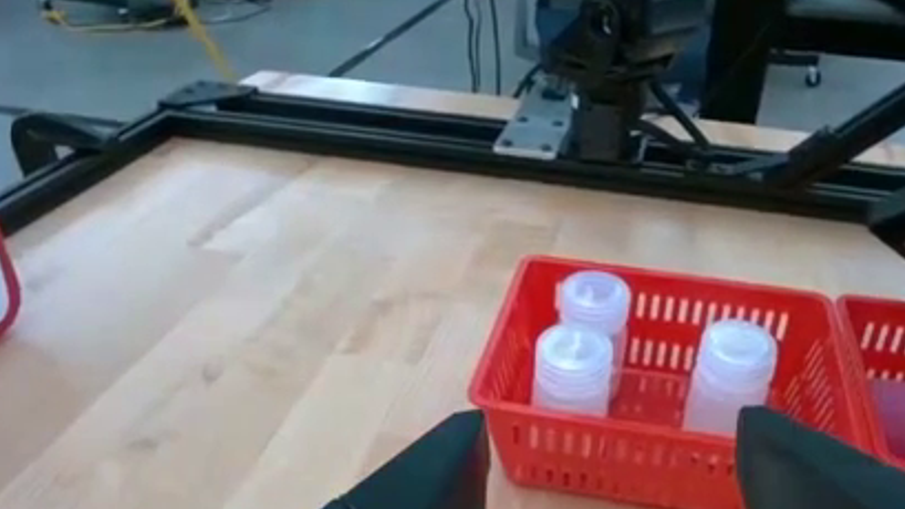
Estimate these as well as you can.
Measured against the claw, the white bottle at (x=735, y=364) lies right.
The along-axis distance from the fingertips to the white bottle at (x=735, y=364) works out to 0.175 meters.
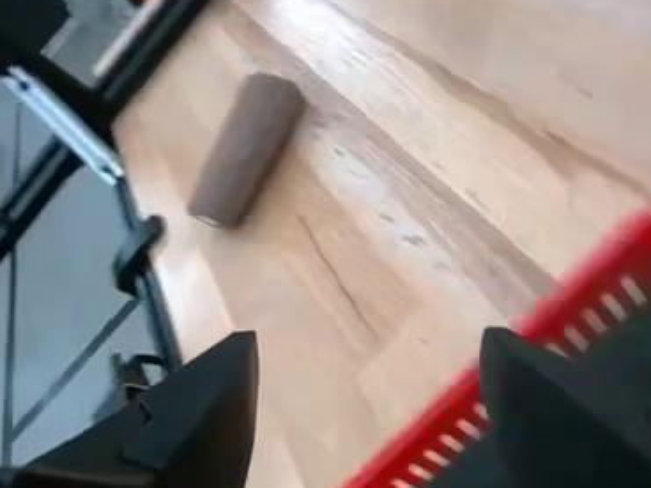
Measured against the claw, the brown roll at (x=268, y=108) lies left.
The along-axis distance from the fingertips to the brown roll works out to 0.289 meters.
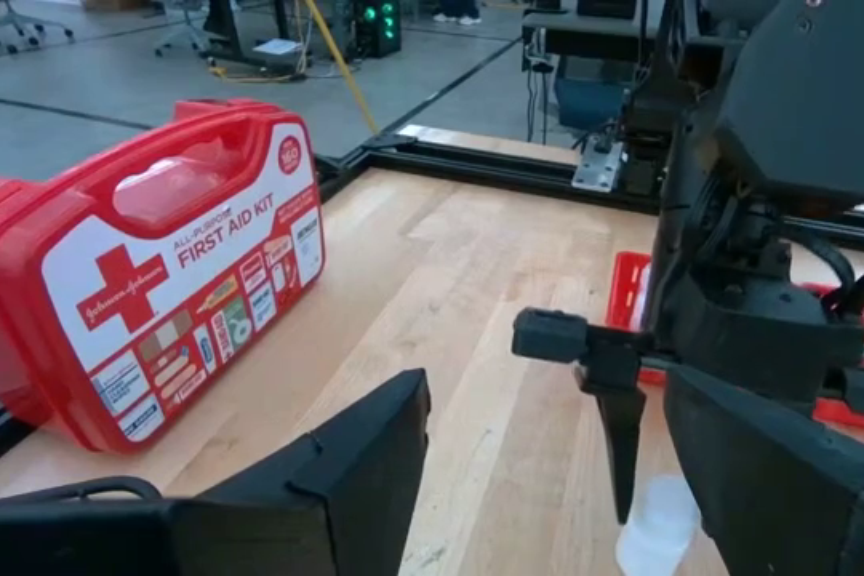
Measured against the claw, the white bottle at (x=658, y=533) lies right.
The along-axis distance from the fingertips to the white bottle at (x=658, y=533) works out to 0.110 meters.
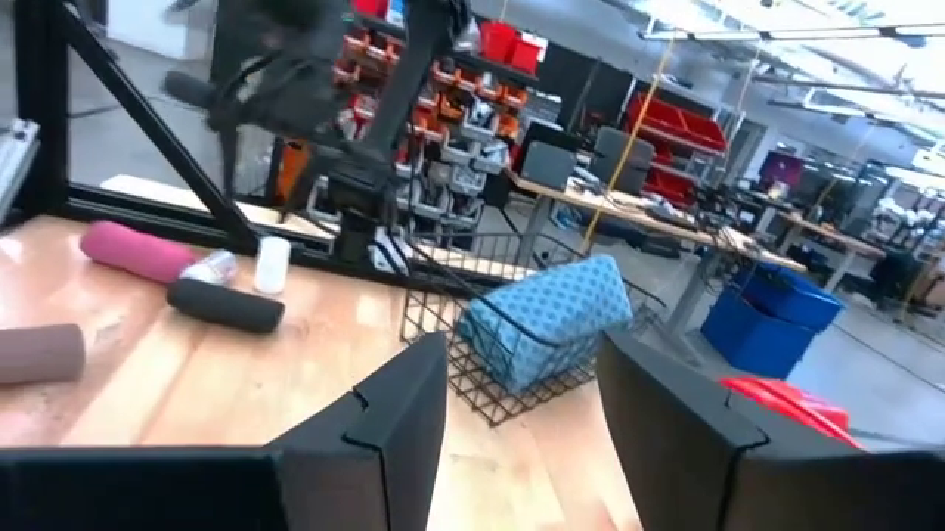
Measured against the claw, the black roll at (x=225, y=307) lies left.
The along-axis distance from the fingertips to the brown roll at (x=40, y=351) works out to 0.209 meters.
